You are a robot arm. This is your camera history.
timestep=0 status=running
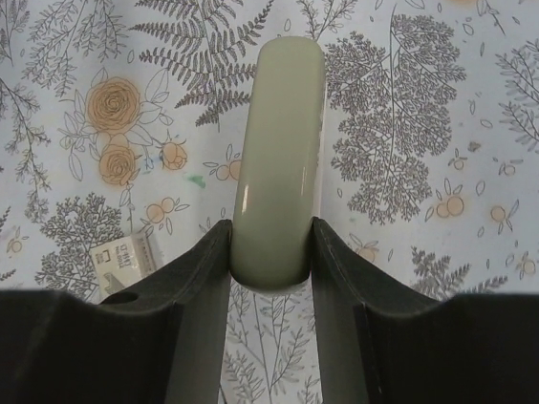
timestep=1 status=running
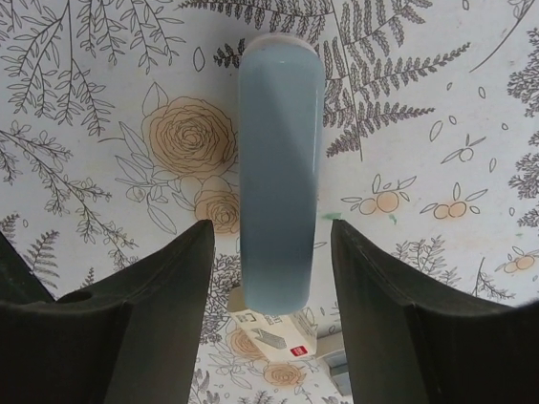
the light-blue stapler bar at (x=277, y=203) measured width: 26 mm
